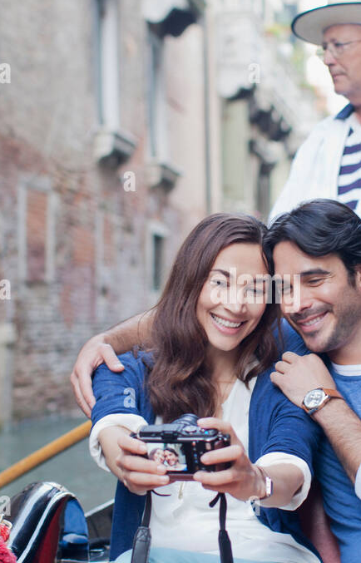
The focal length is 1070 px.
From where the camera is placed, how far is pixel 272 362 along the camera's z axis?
2.04 m

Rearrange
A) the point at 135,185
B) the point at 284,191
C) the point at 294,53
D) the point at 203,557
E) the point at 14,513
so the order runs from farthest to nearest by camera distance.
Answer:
the point at 294,53
the point at 135,185
the point at 284,191
the point at 14,513
the point at 203,557

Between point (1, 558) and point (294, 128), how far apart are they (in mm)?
18117

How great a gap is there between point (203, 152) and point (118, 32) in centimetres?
424

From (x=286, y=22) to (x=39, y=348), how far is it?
14391 millimetres

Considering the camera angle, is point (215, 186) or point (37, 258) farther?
point (215, 186)

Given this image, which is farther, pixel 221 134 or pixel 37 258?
pixel 221 134

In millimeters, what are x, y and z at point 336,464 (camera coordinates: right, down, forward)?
(296, 347, 2002)

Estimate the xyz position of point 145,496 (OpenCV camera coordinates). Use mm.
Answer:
(-60, 372, 1842)

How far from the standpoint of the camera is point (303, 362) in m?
1.99

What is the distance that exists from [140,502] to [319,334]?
17.9 inches

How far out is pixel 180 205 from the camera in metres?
14.2

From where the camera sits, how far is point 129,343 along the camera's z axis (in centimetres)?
215

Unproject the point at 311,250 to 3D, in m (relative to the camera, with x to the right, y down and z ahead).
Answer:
(0.24, -0.06, 1.97)

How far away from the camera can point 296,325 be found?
2031mm

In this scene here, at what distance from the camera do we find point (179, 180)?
1400cm

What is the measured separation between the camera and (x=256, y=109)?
666 inches

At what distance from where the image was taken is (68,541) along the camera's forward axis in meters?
2.40

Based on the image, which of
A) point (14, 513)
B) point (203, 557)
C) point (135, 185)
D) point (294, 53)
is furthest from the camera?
point (294, 53)

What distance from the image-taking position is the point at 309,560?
195 cm

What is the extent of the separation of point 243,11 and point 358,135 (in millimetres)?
13073

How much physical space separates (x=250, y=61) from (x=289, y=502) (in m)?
14.2
